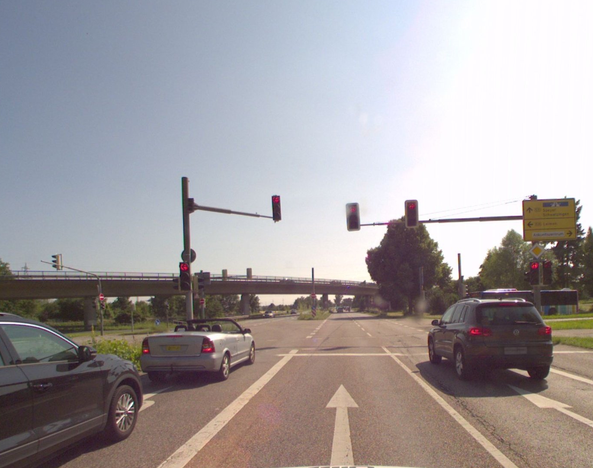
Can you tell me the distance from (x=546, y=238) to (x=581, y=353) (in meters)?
9.14

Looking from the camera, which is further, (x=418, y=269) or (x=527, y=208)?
(x=418, y=269)

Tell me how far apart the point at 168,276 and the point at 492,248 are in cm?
4764

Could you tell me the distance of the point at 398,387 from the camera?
7213 millimetres

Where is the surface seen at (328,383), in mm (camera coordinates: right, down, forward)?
(636, 2863, 7818)

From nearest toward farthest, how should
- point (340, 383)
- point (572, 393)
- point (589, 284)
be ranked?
point (572, 393)
point (340, 383)
point (589, 284)

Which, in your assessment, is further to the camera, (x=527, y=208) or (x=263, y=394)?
(x=527, y=208)

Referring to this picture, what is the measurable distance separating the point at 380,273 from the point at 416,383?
177ft

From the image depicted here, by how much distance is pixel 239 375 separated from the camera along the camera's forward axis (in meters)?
9.28

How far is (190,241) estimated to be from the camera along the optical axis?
56.6 ft

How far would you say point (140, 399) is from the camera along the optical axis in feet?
17.7

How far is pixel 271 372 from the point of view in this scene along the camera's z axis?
9.62 meters

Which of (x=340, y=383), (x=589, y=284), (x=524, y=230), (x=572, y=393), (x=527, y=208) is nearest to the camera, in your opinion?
(x=572, y=393)

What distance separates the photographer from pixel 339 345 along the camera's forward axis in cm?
1579

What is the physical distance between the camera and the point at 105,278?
6068cm

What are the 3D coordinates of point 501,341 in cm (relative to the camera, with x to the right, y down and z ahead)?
(388, 197, 739)

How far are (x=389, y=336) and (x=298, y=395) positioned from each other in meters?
14.1

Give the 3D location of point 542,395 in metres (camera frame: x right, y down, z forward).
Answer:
(4.08, 2.60, 6.29)

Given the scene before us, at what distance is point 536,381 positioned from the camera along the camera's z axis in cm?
750

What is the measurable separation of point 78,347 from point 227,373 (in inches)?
200

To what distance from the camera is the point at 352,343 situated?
16792 millimetres

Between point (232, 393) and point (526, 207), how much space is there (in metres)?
18.1

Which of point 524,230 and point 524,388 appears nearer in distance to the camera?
point 524,388
